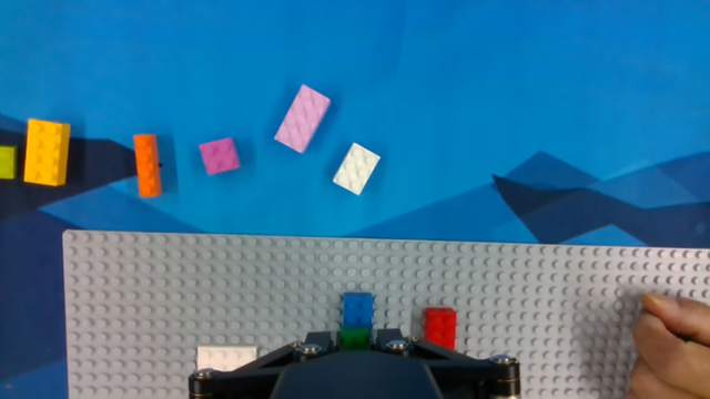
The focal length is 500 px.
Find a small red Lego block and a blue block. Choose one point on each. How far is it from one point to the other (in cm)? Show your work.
Small red Lego block: pixel (439, 316), depth ≈ 28.4 cm
Blue block: pixel (358, 300), depth ≈ 27.9 cm
Difference across the image ≈ 4.7 cm
Depth difference = 28.4 - 27.9 = 0.5 cm
Straight-line distance = √(difference across the image² + depth difference²) = √(4.7² + 0.5²) = 4.7 cm
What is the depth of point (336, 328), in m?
0.290
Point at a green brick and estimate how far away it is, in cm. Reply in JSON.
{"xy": [6, 150], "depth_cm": 25.5}
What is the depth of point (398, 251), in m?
0.287
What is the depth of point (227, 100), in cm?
26.9
